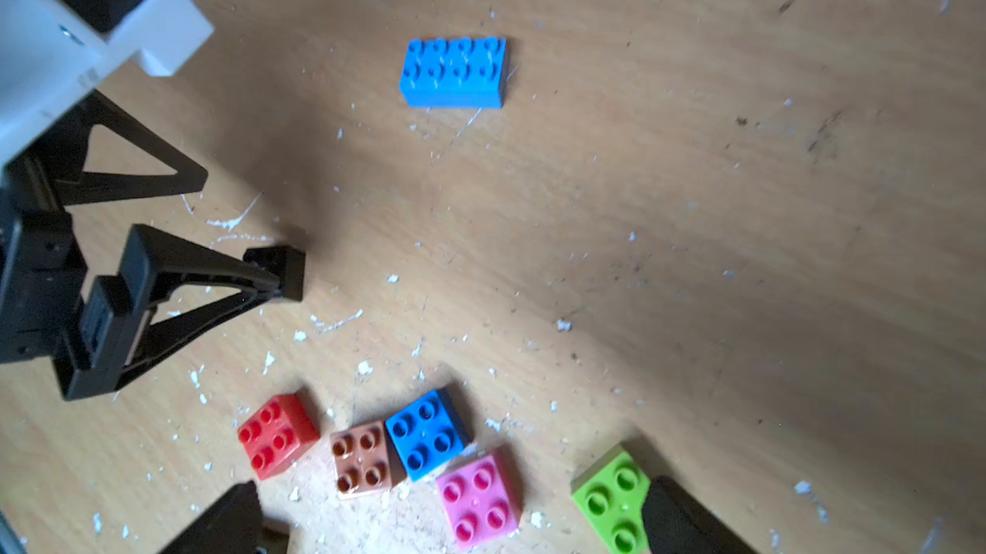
Counting everything to the gripper's right as seen by the camera, is the green square brick at (608, 491) one of the things counted?
yes
Making a two-panel strip of the green square brick at (608, 491) and the blue brick at (452, 72) arranged as they are in the photo, which panel goes on the left, the blue brick at (452, 72) or the green square brick at (608, 491)?
the blue brick
If a banner gradually covered the image from the bottom up, which of the blue brick at (452, 72) or the pink brick at (484, 514) would be hidden first?
the pink brick
